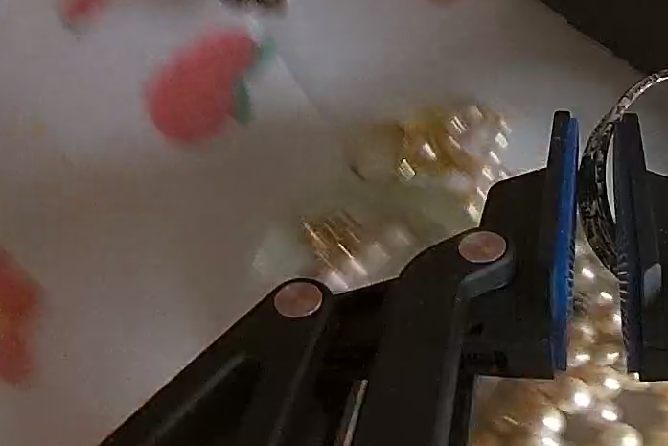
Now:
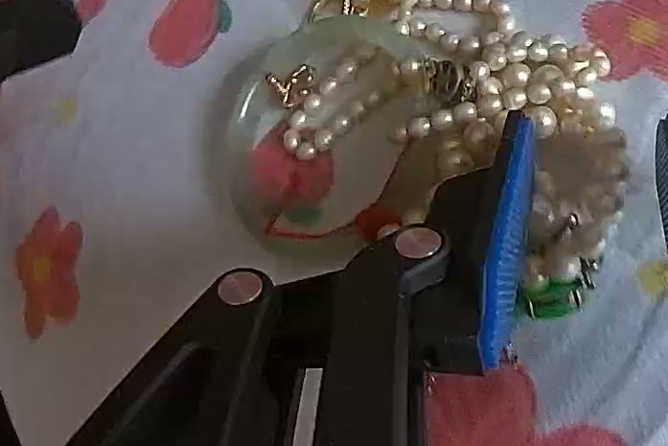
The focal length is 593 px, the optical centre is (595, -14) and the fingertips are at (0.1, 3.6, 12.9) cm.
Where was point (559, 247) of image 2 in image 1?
out of view
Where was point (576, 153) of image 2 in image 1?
[655, 406]
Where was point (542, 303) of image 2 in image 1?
out of view
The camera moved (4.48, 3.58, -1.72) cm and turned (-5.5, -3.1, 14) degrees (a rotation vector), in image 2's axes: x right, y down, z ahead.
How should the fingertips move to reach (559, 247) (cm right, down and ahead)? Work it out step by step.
Same point in image 1: out of view, so can't triangulate
Estimated depth ≈ 11.1 cm
Right of the camera ≈ -0.7 cm
Down from the camera ≈ 5.3 cm
From the fingertips = (right, down, depth) - fingertips = (-0.7, 5.3, 11.1) - (0.1, 3.6, 12.9) = (-0.8, 1.7, -1.8) cm
Between the fingers? maybe
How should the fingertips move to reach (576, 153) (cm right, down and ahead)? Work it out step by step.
Same point in image 1: (655, 406)
Lens distortion: too large to triangulate
Estimated depth ≈ 12.4 cm
Right of the camera = (x - centre x) * depth / focal length = (576 - 595) * 12.4 / 593 = -0.4 cm
Down from the camera = (y - centre y) * depth / focal length = (153 - (-14)) * 12.4 / 593 = 3.5 cm
From the fingertips = (right, down, depth) - fingertips = (-0.4, 3.5, 12.4) - (0.1, 3.6, 12.9) = (-0.5, -0.1, -0.5) cm
Between the fingers? yes
